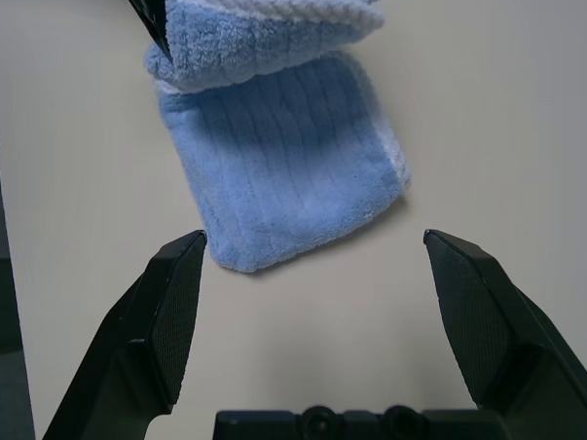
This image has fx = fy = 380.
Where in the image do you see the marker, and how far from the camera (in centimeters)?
I can't see the marker here.
